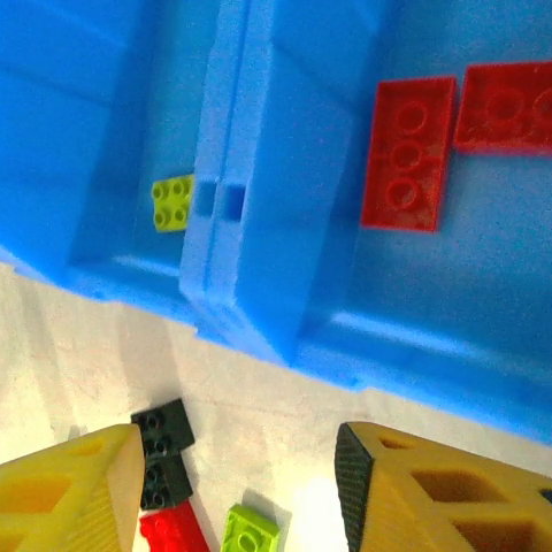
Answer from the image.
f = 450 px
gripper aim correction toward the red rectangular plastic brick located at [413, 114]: 3.0 in right; 2.0 in up.
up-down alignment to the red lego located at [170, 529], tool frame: 7.9 in down.
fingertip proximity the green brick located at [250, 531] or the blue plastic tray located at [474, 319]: The blue plastic tray.
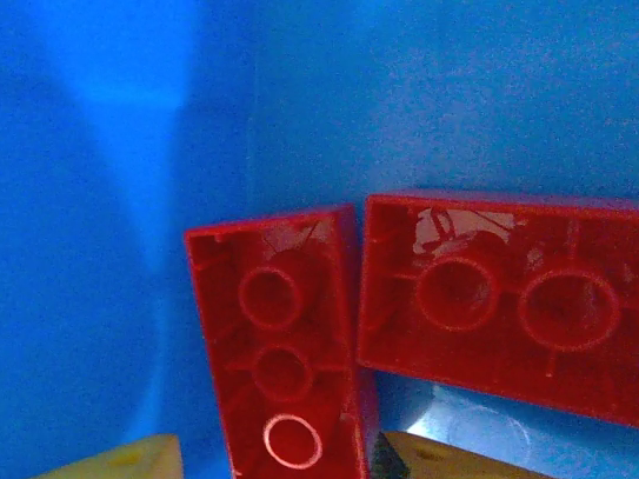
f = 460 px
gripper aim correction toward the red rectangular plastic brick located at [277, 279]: 0.0 in left; 1.1 in up.
